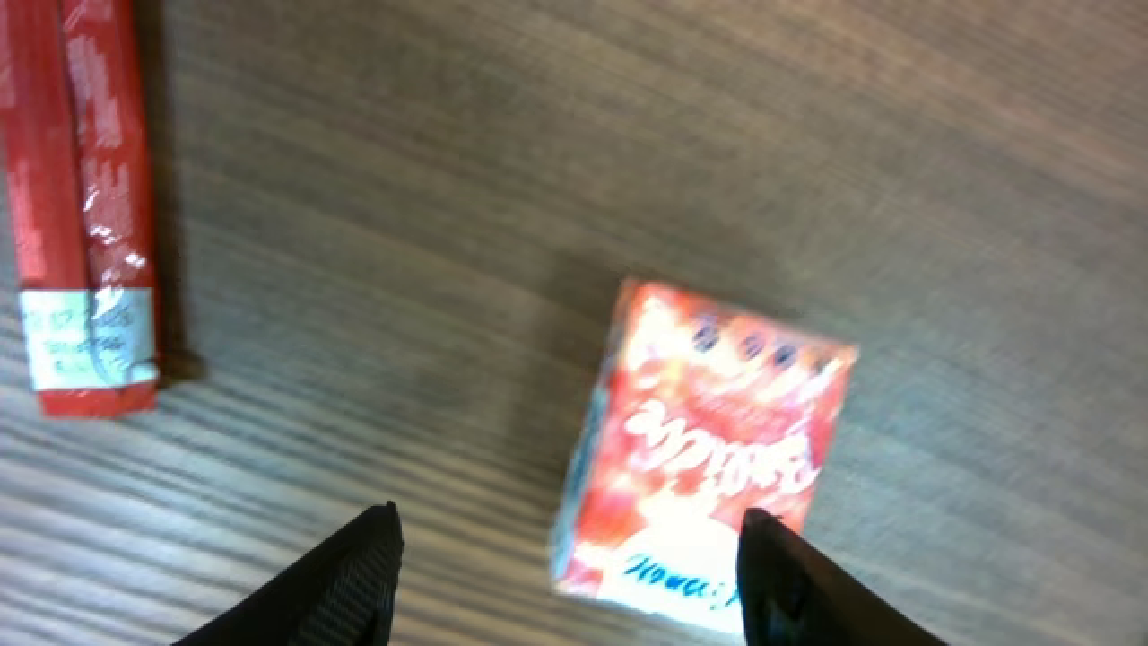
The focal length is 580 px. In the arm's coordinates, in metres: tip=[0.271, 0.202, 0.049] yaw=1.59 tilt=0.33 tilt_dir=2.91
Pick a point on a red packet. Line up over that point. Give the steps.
Red packet: pixel (720, 392)
Spot straight below the gripper: (549, 429)
Error right in the image ~ 0.035 m
Error up in the image ~ 0.016 m
Image right, in the arm's axes = (cos(yaw), sin(yaw)) = (cos(1.59), sin(1.59)) = (-0.019, 1.000)
Image up, in the arm's axes = (-sin(yaw), cos(yaw)) = (-1.000, -0.019)
Move = error right * image right + error up * image up = 0.035 * (-0.019, 1.000) + 0.016 * (-1.000, -0.019) = (-0.017, 0.035) m
Target = tip + move = (0.271, 0.202) + (-0.017, 0.035) = (0.254, 0.237) m
Distance to move = sqrt((-0.017)**2 + 0.035**2) = 0.039 m
Lined up already (within 0.02 m)? 0.039 >= 0.02, so no
